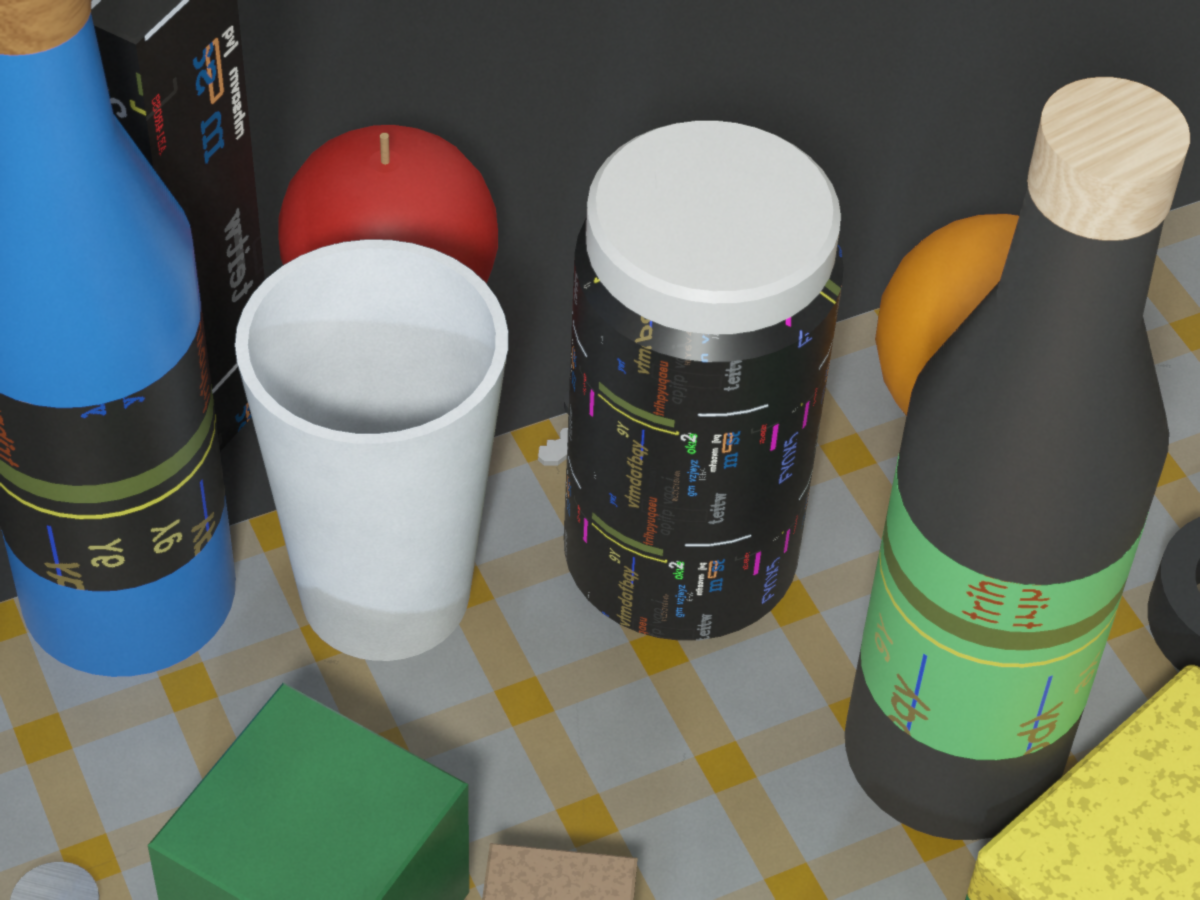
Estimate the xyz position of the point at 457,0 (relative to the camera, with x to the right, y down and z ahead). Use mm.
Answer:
(-49, -154, 885)

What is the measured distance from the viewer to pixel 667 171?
633 mm

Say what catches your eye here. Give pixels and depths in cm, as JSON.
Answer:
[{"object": "bottle", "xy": [1022, 484], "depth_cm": 57.1}, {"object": "cup", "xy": [383, 492], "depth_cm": 64.0}]

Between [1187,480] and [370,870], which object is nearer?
[370,870]

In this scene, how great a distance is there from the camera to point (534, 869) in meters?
0.640

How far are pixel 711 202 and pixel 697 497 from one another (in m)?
0.081

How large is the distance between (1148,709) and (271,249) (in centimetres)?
30.9

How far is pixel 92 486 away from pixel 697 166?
0.170 m

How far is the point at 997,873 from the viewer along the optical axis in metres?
0.646

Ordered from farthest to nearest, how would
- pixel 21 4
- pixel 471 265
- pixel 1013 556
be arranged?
1. pixel 471 265
2. pixel 1013 556
3. pixel 21 4

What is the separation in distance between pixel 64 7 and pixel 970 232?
11.48 inches

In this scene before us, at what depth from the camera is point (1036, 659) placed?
617mm

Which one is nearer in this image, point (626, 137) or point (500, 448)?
point (500, 448)

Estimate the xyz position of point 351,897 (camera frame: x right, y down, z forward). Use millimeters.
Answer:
(-58, 105, 604)

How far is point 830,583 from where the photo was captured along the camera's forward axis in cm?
73.4

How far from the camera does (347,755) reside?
2.060 ft

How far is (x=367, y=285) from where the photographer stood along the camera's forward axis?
2.202 ft

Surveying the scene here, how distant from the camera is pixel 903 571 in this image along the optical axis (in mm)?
617
